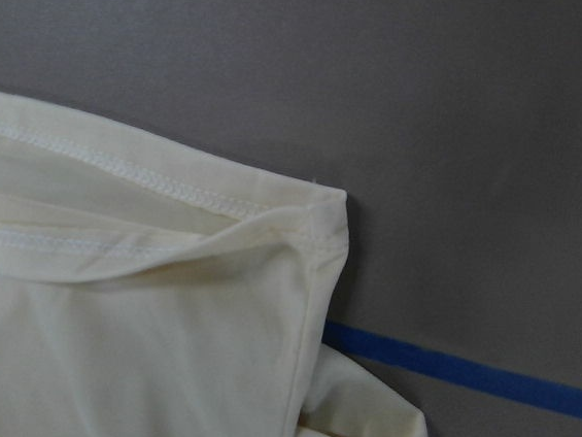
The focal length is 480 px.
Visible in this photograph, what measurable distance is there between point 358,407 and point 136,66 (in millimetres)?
162

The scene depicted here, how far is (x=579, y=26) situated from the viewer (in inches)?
6.27

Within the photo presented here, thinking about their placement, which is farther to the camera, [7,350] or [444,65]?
[7,350]

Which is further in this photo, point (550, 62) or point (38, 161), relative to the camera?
point (38, 161)

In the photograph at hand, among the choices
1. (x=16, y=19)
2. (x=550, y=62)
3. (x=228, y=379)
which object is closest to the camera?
(x=550, y=62)

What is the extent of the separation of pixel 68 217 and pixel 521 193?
17.8 centimetres

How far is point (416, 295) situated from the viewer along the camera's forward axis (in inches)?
6.98

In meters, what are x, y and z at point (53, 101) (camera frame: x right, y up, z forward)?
(-0.102, 0.050, 0.206)

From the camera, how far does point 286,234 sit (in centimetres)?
17.9

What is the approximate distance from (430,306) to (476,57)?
9.2 cm

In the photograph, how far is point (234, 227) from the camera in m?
0.183

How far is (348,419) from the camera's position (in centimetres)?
18.2

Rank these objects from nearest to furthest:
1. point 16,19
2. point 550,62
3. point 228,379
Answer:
1. point 550,62
2. point 228,379
3. point 16,19

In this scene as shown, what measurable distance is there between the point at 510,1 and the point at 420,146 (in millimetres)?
59

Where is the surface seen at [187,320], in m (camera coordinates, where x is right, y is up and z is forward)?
(-0.041, -0.040, 0.191)

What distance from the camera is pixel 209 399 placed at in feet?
0.621

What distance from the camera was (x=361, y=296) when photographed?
0.597ft

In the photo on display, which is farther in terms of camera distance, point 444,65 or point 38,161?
point 38,161

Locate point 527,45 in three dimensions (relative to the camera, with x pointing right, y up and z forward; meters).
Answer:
(0.083, 0.060, 0.163)

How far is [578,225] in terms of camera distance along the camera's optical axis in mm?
163

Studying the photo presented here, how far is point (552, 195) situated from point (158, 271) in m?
0.151

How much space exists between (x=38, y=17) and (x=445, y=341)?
0.702ft

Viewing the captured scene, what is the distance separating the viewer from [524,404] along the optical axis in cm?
17.1
